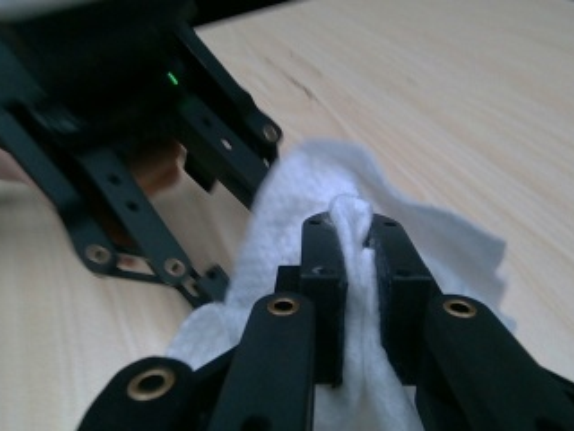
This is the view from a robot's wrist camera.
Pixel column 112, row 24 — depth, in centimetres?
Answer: 11.2 centimetres
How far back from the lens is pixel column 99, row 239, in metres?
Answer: 0.123 metres
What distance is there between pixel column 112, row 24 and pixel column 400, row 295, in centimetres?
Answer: 10.6 centimetres
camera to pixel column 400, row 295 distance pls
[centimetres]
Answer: 7.4 centimetres
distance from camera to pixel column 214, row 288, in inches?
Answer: 4.5 inches
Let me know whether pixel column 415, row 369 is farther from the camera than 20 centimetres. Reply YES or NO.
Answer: NO
